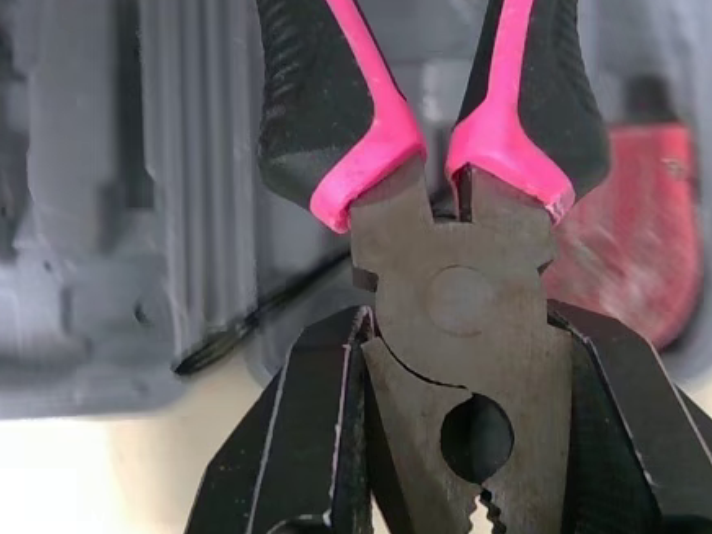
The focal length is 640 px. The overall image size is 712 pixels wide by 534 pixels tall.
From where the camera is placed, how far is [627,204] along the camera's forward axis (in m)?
0.16

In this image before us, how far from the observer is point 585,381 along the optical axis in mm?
71

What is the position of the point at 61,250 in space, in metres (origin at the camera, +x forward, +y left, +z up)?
(0.163, 0.073, 0.004)

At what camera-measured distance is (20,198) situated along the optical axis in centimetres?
16.2

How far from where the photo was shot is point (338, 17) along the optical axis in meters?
0.09

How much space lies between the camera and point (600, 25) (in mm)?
166

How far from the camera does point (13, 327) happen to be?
16.5 centimetres

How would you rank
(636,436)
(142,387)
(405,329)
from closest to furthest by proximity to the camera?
(636,436)
(405,329)
(142,387)

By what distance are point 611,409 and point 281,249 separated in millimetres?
107

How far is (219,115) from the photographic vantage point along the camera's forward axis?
15.9 centimetres

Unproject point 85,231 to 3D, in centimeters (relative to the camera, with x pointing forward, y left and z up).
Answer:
(16.2, 6.7, 0.9)

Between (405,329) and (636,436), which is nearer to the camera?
(636,436)

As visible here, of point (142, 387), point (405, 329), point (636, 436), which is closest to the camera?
point (636, 436)

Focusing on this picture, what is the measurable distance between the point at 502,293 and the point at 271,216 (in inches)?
3.50

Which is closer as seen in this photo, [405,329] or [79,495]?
[405,329]

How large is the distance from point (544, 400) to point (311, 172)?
1.63 inches

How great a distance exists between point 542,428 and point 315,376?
2.7 centimetres

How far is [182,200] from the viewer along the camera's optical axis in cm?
16.1

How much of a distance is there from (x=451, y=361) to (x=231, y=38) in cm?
11.2

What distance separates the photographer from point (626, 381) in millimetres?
66

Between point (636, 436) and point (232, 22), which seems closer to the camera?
point (636, 436)

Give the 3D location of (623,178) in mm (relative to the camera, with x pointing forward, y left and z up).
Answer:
(156, -67, 22)

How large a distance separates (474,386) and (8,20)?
15.2 cm
